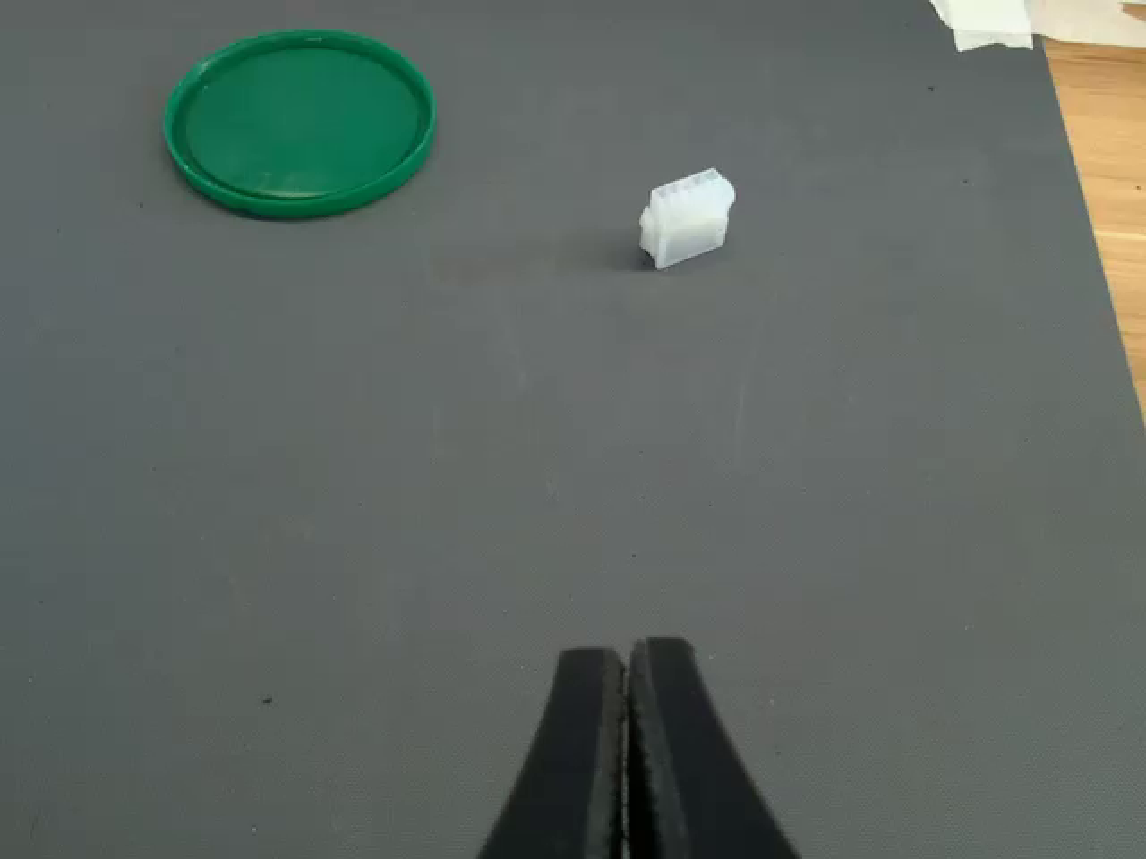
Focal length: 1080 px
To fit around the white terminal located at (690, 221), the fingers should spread 0.031 metres.
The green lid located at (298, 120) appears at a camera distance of 0.366 metres.
